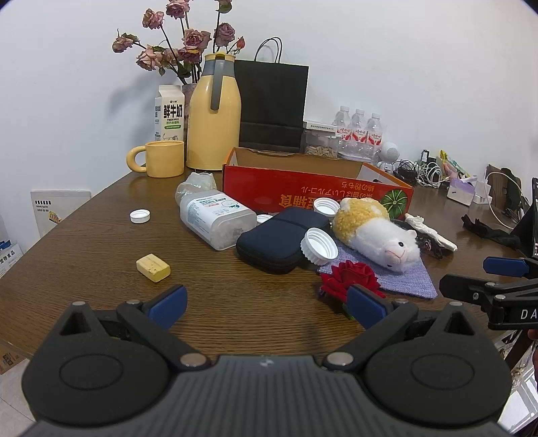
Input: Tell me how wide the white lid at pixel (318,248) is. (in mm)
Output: I'd estimate 40 mm.
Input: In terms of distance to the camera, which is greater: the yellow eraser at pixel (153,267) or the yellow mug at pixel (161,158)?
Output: The yellow mug is the farther one.
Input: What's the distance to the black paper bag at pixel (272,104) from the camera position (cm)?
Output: Maybe 69.9 cm.
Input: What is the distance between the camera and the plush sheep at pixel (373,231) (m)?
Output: It's roughly 0.268 m from the lens.
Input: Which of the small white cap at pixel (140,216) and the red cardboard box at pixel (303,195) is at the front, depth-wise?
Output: The small white cap is closest.
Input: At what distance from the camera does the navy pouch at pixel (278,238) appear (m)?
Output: It's 0.271 m away.
